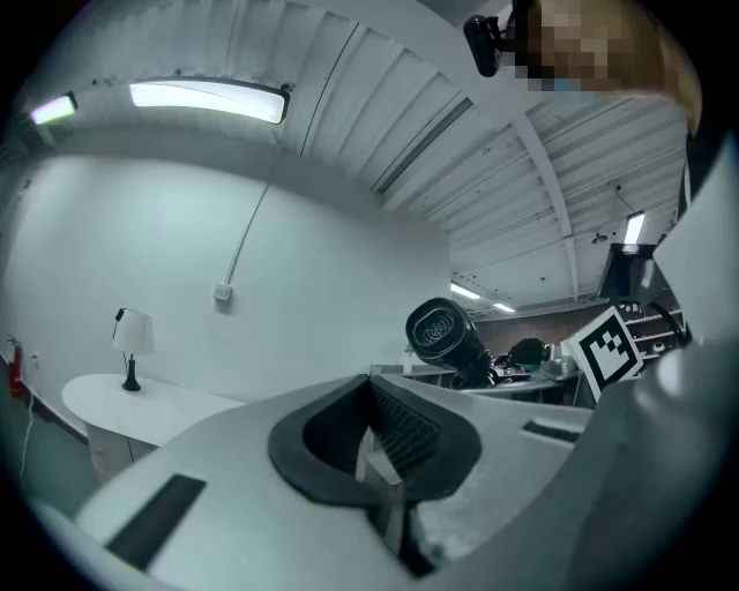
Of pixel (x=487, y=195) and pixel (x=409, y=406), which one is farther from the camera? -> Pixel (x=487, y=195).
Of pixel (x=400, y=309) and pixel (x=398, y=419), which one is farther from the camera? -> Pixel (x=400, y=309).
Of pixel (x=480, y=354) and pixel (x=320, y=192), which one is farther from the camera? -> Pixel (x=320, y=192).
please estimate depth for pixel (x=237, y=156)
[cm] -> 94.2 centimeters.
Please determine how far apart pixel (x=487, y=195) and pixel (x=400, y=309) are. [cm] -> 144.8 centimeters.
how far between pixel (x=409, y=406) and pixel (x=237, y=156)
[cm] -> 176.3 centimeters.
